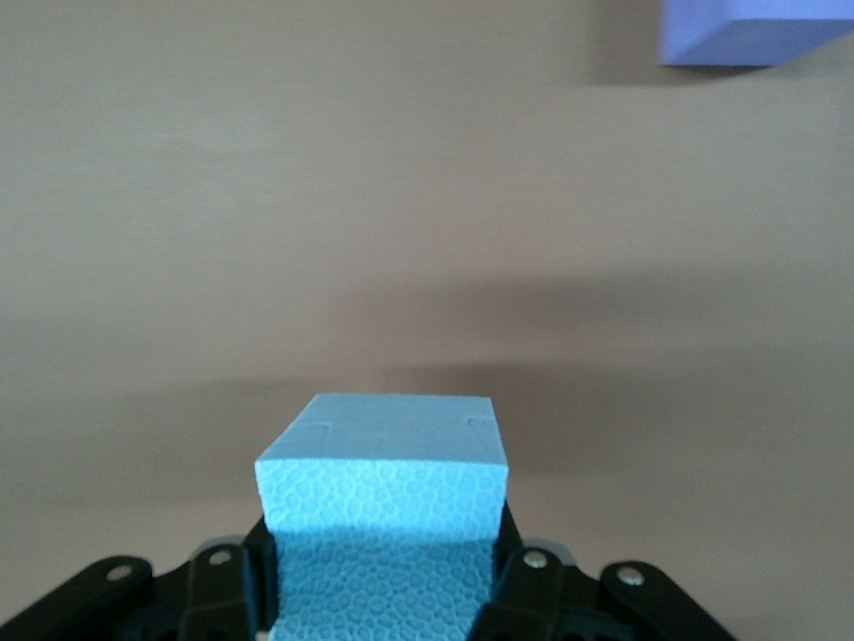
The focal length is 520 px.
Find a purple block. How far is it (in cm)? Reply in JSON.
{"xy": [703, 32], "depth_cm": 21.4}
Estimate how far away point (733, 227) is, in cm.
27.1
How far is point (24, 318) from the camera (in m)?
0.271
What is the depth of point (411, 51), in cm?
25.0
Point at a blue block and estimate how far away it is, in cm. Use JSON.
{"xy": [383, 486], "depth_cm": 12.0}
